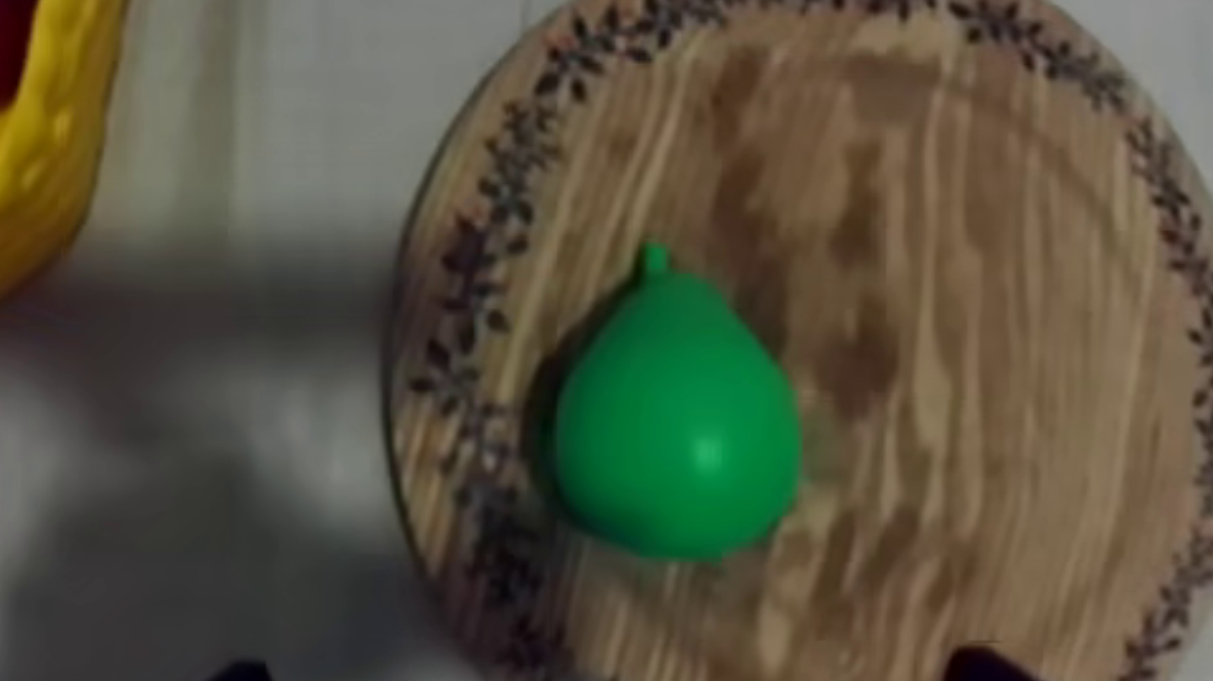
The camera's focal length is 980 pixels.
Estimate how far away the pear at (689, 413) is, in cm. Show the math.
Actual span ≈ 7.1 cm
Endpoints: (599, 540), (749, 330)
Span in the image = √((749 − 599)² + (540 − 330)²) = 258 px
Distance = focal length × actual span / span in the image = 980 × 7.1 / 258 = 27.0 cm
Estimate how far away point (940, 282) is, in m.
0.320
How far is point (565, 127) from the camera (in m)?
0.311
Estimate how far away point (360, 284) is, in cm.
30.8
